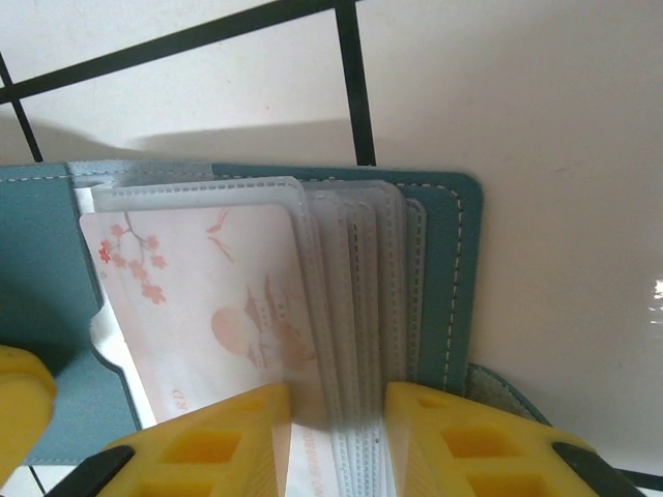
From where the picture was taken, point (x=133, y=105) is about 9.8 cm away.
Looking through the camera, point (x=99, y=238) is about 9.1 cm away.
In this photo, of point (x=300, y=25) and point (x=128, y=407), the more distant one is point (x=128, y=407).
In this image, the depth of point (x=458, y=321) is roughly 8.3 cm.
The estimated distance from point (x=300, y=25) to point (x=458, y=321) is 6.5 cm.
